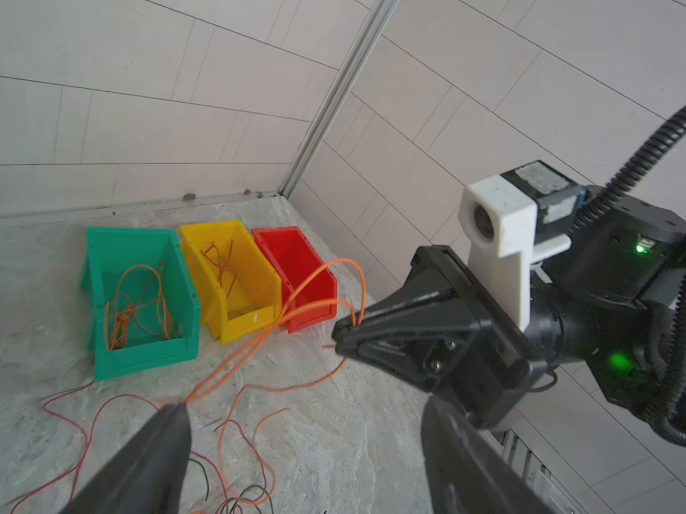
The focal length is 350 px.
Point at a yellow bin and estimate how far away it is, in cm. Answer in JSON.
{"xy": [236, 279], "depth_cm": 63.0}
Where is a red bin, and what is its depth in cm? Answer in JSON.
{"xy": [285, 246], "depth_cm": 69.4}
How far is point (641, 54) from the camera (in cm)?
53.1
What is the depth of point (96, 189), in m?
0.61
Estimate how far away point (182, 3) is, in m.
0.51
